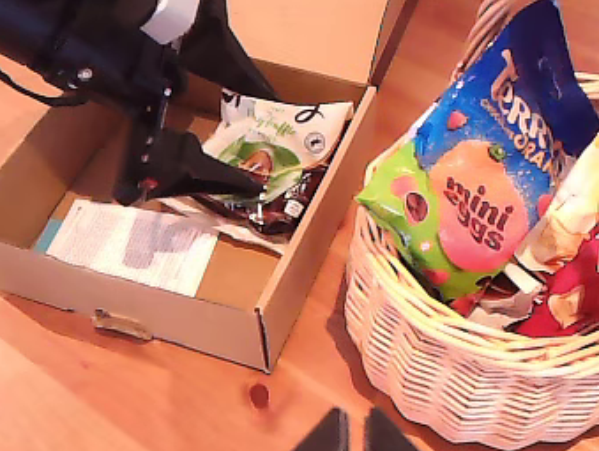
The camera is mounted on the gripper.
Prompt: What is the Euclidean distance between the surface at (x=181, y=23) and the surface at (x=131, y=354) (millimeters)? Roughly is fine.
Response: 204 millimetres

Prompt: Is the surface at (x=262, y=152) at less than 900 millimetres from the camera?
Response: Yes

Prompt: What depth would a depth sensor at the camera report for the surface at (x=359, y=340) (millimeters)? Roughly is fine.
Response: 456 millimetres

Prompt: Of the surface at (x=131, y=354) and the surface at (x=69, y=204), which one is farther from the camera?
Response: The surface at (x=69, y=204)

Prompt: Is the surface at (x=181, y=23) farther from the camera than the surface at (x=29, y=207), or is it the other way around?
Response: The surface at (x=29, y=207)

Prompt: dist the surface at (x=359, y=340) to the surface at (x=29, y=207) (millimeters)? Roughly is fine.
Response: 242 millimetres

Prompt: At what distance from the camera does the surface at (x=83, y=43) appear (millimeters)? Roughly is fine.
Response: 440 millimetres

